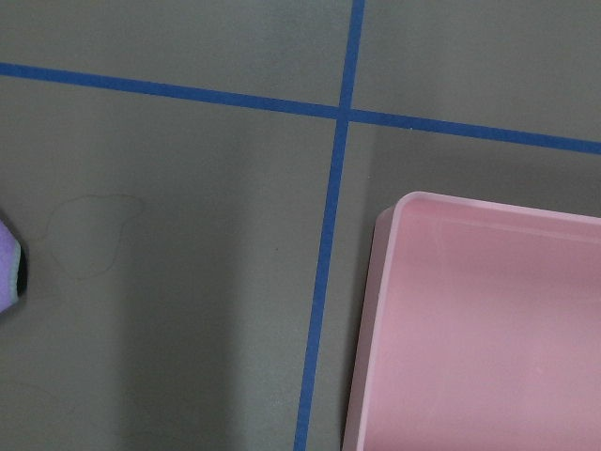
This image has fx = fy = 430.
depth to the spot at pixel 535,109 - 14.1 inches
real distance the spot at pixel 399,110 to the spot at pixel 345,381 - 9.0 inches
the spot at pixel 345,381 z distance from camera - 14.3 inches
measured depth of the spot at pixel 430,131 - 14.1 inches
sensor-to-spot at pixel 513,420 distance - 14.2 inches
